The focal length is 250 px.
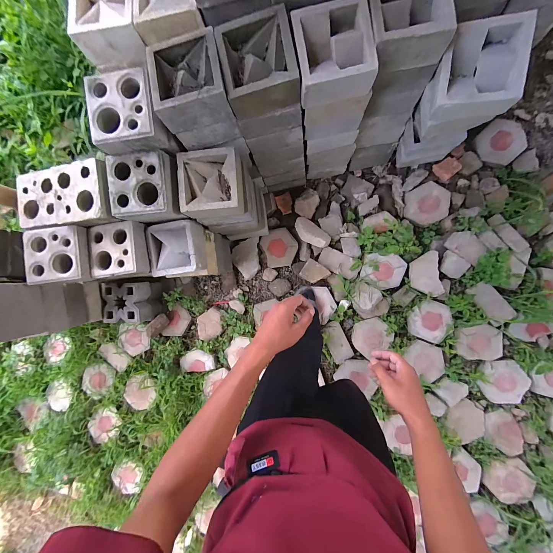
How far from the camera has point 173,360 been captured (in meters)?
1.404

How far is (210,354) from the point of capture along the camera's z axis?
4.565 feet

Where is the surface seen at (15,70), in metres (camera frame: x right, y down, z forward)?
(-1.383, -1.089, 1.345)

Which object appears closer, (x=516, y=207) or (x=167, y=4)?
(x=167, y=4)

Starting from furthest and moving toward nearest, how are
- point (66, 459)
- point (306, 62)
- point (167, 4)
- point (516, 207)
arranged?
point (66, 459), point (516, 207), point (167, 4), point (306, 62)

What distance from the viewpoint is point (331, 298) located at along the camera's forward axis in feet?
4.330

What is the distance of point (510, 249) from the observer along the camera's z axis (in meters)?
1.163

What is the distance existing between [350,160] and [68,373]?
189.1 centimetres

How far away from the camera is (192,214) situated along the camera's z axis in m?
0.911

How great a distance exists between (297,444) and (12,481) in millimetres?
2088

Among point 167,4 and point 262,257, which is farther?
point 262,257

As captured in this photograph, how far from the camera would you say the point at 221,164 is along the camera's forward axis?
889 millimetres

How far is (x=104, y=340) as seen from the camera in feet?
4.770

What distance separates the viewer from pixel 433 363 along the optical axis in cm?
127.8

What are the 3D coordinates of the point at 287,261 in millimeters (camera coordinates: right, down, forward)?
(55, -80, 1341)

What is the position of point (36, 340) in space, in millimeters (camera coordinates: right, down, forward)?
(-1398, 370, 1479)

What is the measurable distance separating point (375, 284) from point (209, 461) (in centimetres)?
112.4

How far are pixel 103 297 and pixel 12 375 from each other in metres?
0.730

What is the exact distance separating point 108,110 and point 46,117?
110.4 cm

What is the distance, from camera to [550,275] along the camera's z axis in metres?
1.164

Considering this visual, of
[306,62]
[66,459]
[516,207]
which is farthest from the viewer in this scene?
[66,459]

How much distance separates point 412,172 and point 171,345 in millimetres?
1571

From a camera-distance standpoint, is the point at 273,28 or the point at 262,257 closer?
the point at 273,28
